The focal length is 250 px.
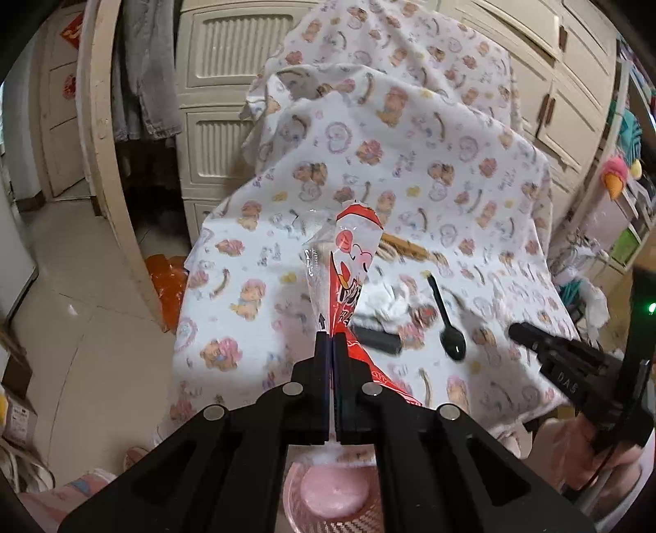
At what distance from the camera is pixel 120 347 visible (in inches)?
20.46

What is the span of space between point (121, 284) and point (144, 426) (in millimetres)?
507

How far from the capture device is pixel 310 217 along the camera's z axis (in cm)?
30.5

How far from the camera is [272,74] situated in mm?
246

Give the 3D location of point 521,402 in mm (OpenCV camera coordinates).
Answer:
(203, 134, 177)

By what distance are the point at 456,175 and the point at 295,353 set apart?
28.3 cm

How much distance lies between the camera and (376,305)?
227 mm

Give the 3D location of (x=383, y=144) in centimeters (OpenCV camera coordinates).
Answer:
(6.5, -14.6, 25.4)

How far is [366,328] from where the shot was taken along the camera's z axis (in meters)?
0.212

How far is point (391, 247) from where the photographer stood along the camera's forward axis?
30.6cm

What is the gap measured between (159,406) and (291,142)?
0.630m

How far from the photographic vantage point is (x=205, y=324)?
0.193 metres

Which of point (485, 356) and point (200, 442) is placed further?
point (485, 356)

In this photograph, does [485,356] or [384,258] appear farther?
[384,258]

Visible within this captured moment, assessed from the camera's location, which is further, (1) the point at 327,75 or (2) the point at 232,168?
(2) the point at 232,168

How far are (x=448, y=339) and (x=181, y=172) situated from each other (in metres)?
0.650

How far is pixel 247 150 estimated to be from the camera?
0.338 meters
